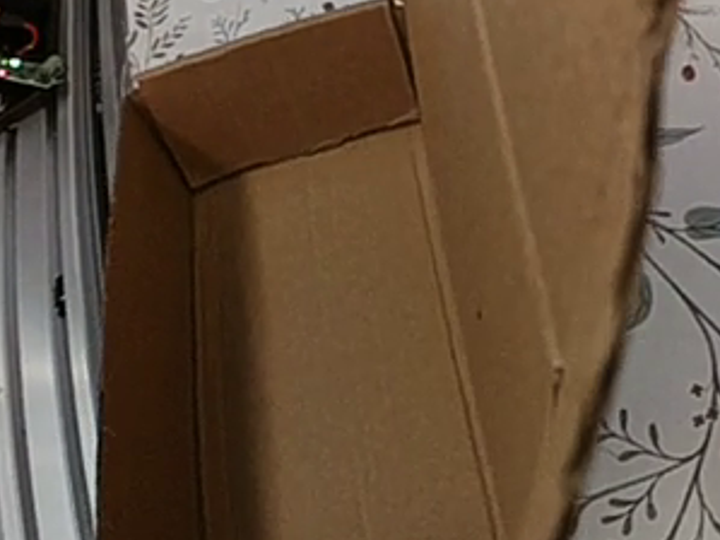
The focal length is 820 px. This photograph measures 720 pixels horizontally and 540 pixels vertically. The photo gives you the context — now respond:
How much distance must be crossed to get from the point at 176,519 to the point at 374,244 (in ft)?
0.357

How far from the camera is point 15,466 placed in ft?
1.092

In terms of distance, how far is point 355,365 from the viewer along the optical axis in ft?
0.832

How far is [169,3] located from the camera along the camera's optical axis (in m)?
0.455

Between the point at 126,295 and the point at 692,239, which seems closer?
the point at 126,295

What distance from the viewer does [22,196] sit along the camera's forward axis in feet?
1.369

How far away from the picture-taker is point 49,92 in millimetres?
447

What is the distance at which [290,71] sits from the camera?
10.61 inches

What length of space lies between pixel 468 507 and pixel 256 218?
0.424ft

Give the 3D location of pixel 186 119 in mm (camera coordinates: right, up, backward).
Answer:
(-61, 52, -280)

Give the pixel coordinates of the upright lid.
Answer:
(535,63)

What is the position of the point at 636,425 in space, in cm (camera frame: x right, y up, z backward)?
(8.8, -5.0, -25.0)

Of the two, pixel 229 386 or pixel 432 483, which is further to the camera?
pixel 229 386

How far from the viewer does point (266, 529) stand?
23.5 centimetres

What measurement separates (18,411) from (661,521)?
0.895ft

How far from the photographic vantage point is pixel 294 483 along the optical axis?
0.240 meters

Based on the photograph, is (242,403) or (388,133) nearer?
(242,403)

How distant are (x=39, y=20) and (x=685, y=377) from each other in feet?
1.416
